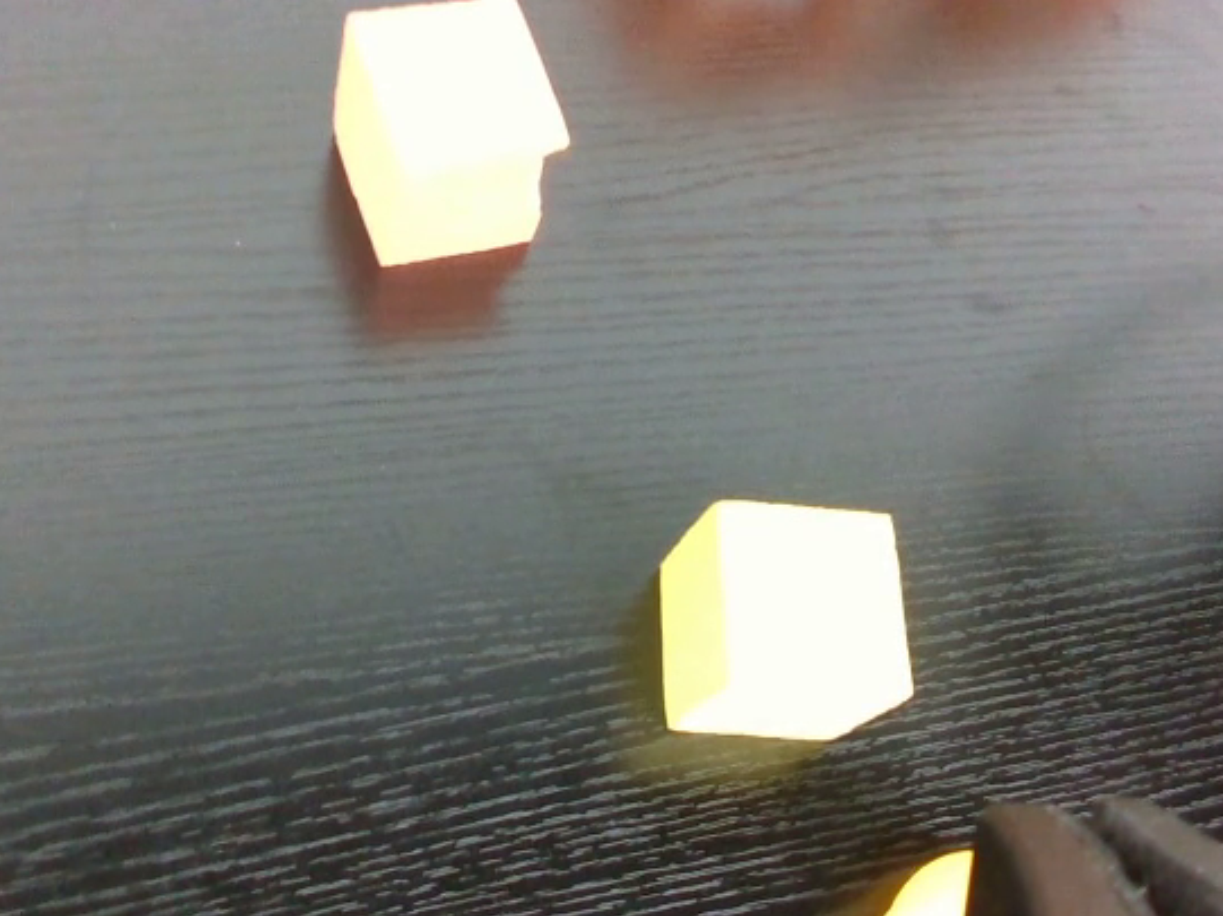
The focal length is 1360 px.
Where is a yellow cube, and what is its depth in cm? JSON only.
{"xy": [783, 609], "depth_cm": 25.4}
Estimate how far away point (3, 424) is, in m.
0.273
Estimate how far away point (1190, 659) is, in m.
0.315
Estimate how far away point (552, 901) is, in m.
0.260
